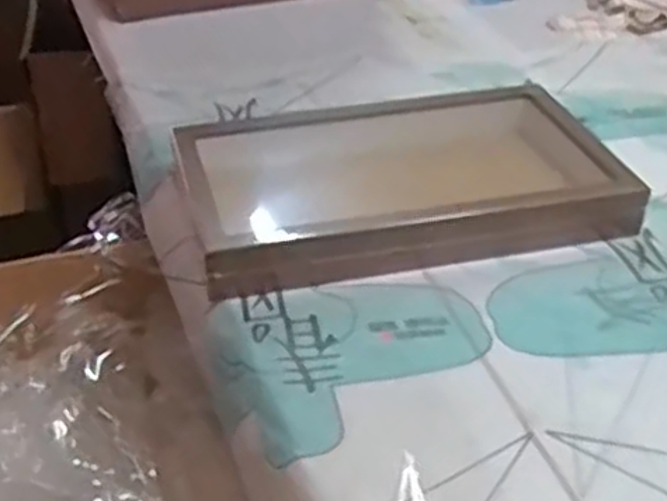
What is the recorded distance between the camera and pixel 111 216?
2.917 feet

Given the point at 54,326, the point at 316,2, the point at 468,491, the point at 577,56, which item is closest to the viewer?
the point at 468,491

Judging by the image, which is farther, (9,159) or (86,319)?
(9,159)

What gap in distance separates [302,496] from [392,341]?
0.15m

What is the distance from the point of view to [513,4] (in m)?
1.19

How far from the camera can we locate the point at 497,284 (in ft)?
2.23

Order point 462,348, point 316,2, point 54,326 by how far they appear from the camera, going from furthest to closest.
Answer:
point 316,2
point 54,326
point 462,348

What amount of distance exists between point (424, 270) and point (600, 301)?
0.13 metres

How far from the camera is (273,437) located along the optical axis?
1.837ft

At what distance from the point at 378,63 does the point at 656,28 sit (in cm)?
34.1

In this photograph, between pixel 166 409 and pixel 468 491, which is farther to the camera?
pixel 166 409

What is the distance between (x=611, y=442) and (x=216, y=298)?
0.29m

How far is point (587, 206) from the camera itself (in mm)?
719

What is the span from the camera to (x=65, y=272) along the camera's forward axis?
84.6 cm

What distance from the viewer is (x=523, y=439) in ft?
1.81

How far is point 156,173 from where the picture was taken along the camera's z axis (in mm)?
846

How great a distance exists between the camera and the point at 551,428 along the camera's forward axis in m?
0.56

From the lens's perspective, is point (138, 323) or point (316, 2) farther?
point (316, 2)

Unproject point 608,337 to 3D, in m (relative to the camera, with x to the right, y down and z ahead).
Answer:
(0.191, 0.061, 0.634)

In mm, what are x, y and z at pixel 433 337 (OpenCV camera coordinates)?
(70, 61, 634)

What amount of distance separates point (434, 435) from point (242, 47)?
612 mm

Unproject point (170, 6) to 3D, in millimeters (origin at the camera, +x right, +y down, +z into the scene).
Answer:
(-208, -310, 1153)

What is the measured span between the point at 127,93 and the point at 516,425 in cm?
60.8
